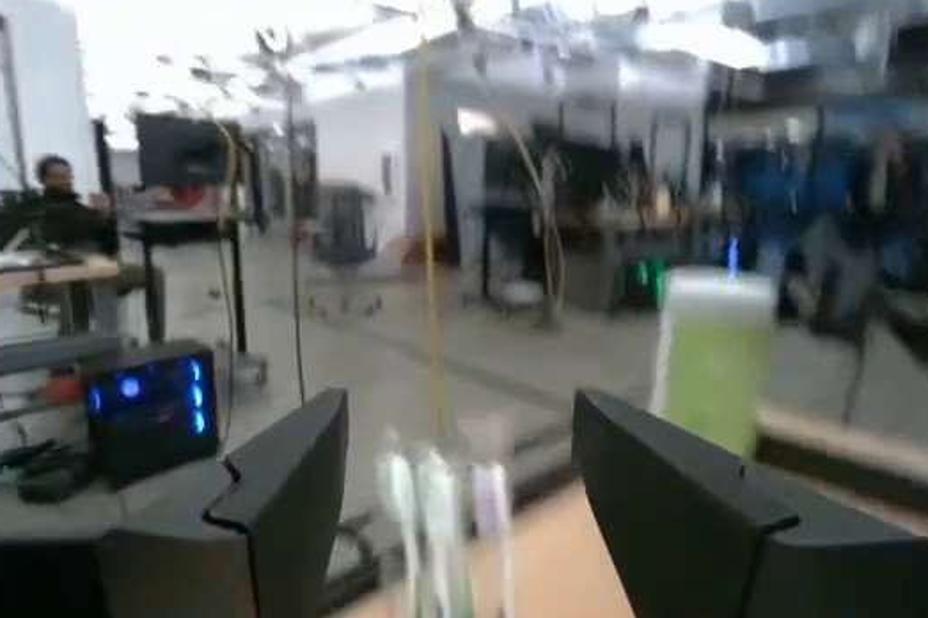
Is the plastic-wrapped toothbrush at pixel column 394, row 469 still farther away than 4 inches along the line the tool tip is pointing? yes
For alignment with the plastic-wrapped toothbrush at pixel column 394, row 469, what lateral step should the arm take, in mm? 16 millimeters to the left to line up with the plastic-wrapped toothbrush at pixel column 394, row 469.
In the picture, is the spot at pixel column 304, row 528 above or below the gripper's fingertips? In the picture, the spot at pixel column 304, row 528 is below the gripper's fingertips.
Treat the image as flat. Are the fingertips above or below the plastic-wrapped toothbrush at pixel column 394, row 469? In the image, the fingertips are above the plastic-wrapped toothbrush at pixel column 394, row 469.
